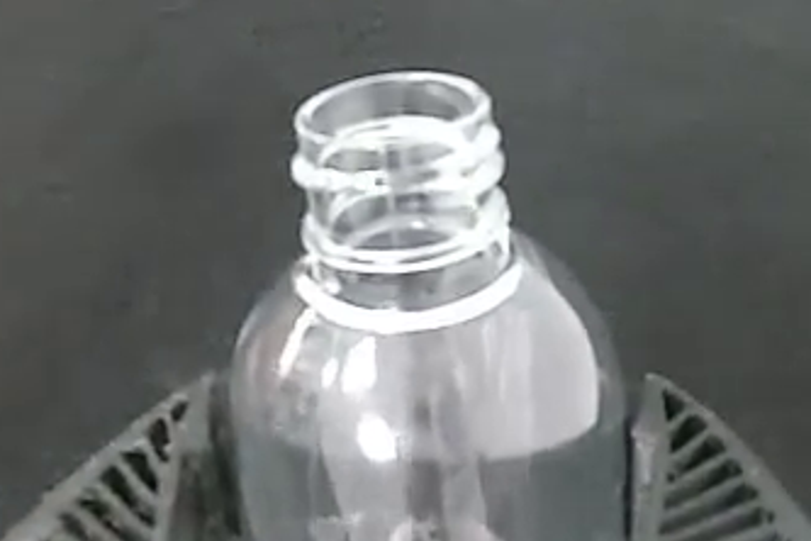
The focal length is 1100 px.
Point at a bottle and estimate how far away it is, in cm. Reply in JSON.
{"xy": [427, 393], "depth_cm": 11.0}
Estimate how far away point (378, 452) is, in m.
0.11
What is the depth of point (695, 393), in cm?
23.9
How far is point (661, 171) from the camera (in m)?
0.25
